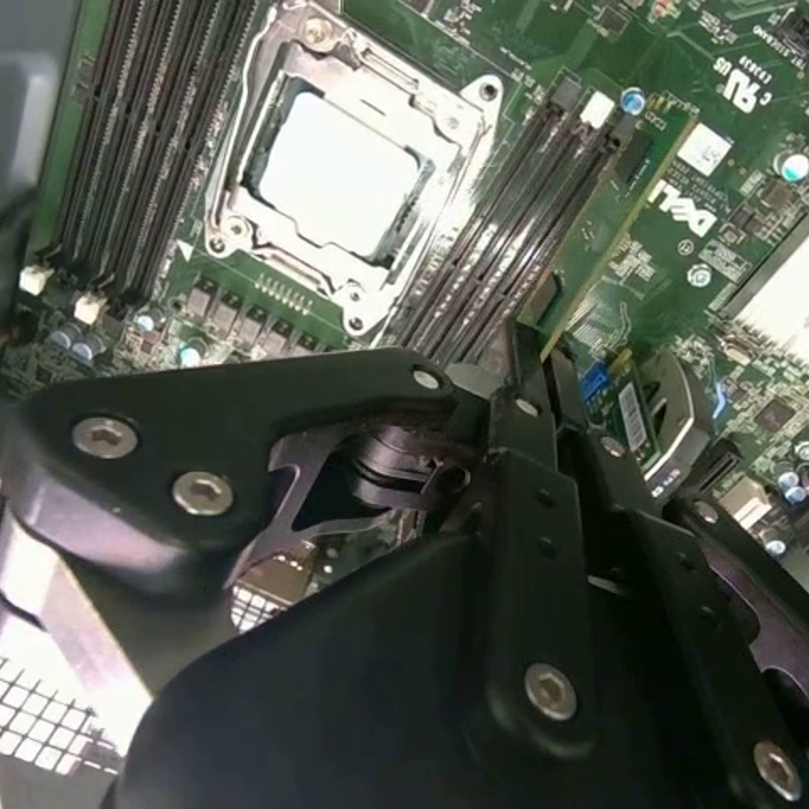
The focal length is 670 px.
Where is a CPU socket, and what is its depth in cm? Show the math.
Location: (351, 155)
Endpoints: (231, 128), (462, 221)
Span in pixels = sqrt((462 - 231)^2 + (221 - 128)^2) = 249 px
Physical span ≈ 8.0 cm
Depth = focal length * physical span / span in pixels = 670 * 8.0 / 249 = 21.5 cm
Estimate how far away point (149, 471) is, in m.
0.070
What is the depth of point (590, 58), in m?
0.198
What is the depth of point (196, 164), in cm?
22.3
